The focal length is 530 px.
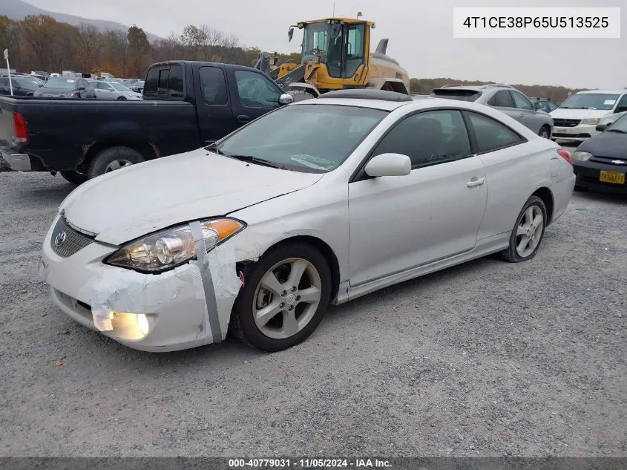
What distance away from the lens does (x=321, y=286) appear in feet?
11.0

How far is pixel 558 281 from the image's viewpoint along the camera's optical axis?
15.1 feet

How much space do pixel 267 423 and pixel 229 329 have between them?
0.70m

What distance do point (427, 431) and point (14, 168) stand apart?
574 cm

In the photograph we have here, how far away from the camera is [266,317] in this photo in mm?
3135

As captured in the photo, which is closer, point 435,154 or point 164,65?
point 435,154

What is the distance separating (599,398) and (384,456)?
1.35 m

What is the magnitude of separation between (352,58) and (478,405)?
13.5 m

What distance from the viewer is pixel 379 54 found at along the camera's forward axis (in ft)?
53.5

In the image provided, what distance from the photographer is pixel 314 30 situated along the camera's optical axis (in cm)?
1527

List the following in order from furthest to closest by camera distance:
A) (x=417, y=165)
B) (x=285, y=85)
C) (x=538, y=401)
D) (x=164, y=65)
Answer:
(x=285, y=85)
(x=164, y=65)
(x=417, y=165)
(x=538, y=401)

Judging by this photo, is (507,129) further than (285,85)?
No

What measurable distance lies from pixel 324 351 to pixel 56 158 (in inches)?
180

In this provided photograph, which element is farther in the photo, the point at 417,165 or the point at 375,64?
the point at 375,64

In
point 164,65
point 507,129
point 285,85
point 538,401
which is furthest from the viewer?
point 285,85

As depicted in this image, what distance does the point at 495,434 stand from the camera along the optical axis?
2588 mm

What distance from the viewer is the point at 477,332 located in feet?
11.9

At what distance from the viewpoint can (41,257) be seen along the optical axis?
3250mm

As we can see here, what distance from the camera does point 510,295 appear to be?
4266mm

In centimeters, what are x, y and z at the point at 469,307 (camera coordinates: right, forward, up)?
(118, 401, -55)

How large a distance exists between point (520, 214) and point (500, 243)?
353 mm

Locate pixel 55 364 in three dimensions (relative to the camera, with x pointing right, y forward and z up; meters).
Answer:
(-1.48, 3.04, -0.74)

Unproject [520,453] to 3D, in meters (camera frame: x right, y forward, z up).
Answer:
(0.97, 2.47, -1.02)
